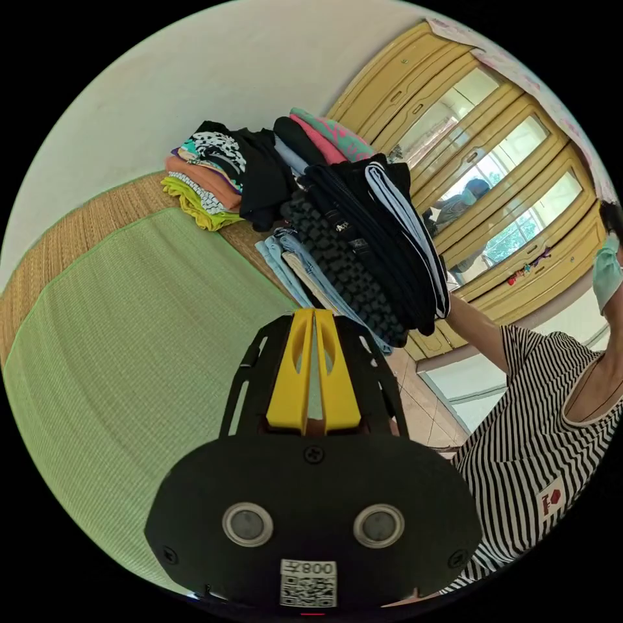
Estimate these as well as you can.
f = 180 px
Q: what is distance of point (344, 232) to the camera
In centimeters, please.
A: Point (344, 232) sits about 31.9 cm away.
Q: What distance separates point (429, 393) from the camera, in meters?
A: About 1.569 m.
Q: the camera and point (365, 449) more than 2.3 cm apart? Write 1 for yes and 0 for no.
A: 1
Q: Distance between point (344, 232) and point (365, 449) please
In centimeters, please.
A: Approximately 34.0 cm.
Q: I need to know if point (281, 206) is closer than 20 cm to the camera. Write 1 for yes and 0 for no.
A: 0
